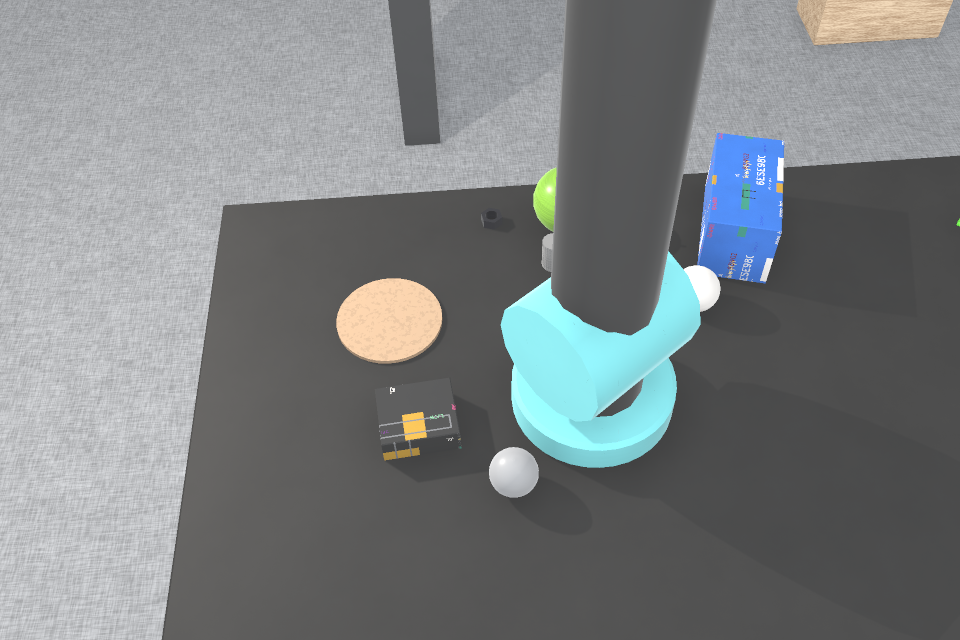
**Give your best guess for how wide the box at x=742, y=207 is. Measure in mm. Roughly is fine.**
68 mm

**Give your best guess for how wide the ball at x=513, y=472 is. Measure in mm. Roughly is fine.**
38 mm

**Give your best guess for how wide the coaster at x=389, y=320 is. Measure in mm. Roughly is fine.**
97 mm

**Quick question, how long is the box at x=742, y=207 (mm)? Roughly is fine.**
140 mm

